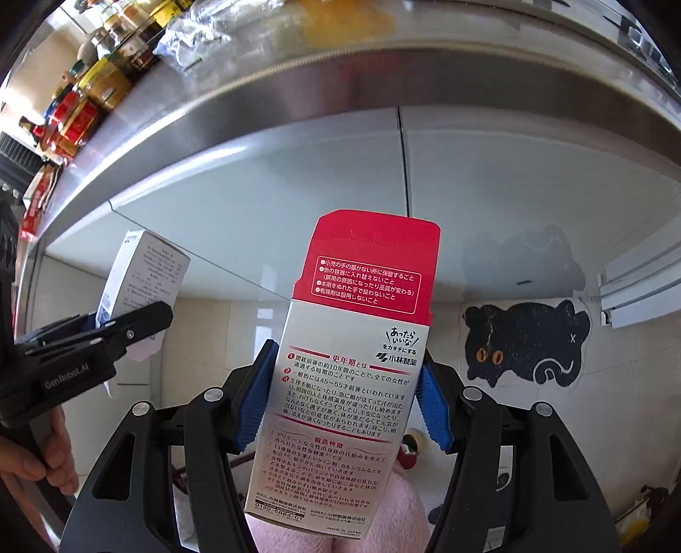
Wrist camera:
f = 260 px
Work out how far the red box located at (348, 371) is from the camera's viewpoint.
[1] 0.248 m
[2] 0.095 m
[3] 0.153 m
2
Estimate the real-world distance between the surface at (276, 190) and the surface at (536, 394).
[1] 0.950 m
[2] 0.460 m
1
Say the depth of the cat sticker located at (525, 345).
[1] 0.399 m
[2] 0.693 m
2
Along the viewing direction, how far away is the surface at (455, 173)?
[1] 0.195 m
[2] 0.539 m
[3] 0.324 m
1
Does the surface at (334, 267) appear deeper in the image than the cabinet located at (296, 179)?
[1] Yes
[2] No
2
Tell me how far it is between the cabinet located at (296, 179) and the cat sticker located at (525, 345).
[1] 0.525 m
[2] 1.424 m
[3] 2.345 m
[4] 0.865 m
4
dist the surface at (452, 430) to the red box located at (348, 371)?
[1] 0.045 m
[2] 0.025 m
1
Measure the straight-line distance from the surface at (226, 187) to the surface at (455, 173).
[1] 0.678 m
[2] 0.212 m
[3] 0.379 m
2
